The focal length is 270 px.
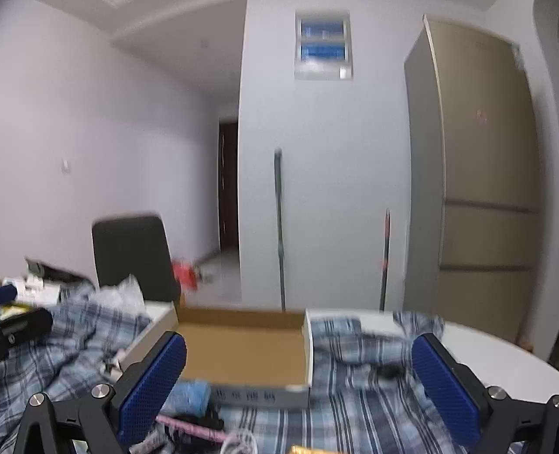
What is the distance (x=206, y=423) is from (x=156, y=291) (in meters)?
1.09

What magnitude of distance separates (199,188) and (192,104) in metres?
1.21

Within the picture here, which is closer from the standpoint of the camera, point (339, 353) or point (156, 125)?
point (339, 353)

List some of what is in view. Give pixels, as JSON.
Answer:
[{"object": "white round table", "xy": [529, 371]}]

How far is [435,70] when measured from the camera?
2.562 feet

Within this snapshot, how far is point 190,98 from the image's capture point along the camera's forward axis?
10.550 feet

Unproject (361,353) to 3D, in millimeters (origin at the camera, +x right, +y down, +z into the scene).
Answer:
(111, 171, 323)

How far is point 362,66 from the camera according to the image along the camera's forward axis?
1278 mm

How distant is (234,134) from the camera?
413.6 centimetres

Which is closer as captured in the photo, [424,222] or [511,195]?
[511,195]

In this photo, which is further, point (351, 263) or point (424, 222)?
point (351, 263)

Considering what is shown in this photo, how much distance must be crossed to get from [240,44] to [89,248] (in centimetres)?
225.6

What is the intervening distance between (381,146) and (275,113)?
603 millimetres

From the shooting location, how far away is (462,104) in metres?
0.77

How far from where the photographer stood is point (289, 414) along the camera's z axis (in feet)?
0.80

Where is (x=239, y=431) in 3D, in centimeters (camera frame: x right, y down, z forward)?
(-4.6, 20.9, 21.7)

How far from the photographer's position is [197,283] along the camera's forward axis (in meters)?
2.88

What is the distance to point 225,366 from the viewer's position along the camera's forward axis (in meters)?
0.33
